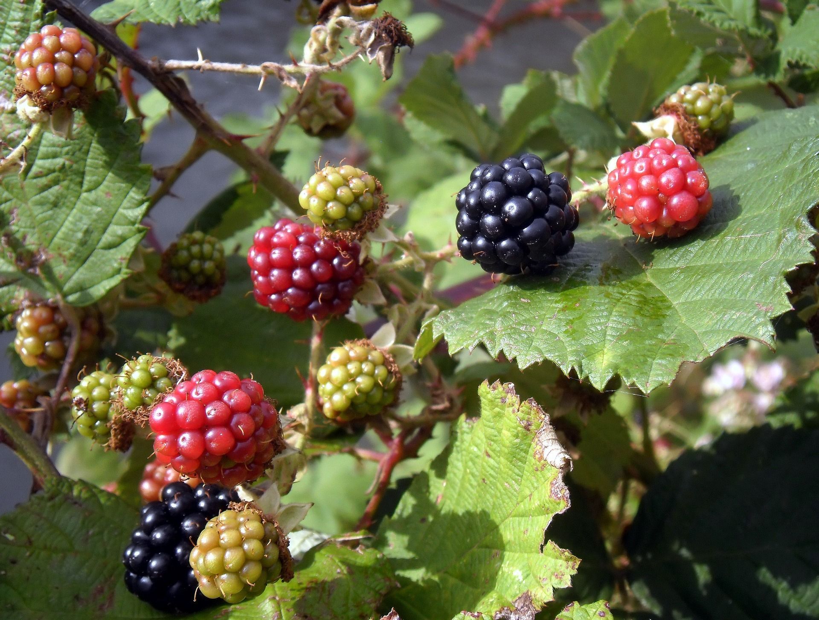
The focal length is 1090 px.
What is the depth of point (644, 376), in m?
0.16
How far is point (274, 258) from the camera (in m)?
0.18
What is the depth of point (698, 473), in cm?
20.6
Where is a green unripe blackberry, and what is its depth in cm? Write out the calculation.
Position in the image: (239, 555)
Endpoints: (194, 576), (283, 536)
Apparent size = √((283 - 194)² + (576 - 536)²) = 98 px
Real size ≈ 1.4 cm
Distance from the camera = focal length · real size / apparent size = 1090 · 1.4 / 98 = 15.6 cm
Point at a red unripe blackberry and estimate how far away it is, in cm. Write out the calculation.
Position in the image: (217, 429)
Endpoints: (148, 417), (283, 439)
Apparent size = √((283 - 148)² + (439 - 417)²) = 137 px
Real size ≈ 1.9 cm
Distance from the camera = focal length · real size / apparent size = 1090 · 1.9 / 137 = 15.1 cm
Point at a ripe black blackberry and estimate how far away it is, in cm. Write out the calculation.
Position in the image: (171, 545)
Endpoints: (150, 603), (199, 485)
Apparent size = √((199 - 150)² + (603 - 485)²) = 128 px
Real size ≈ 1.9 cm
Distance from the camera = focal length · real size / apparent size = 1090 · 1.9 / 128 = 16.2 cm
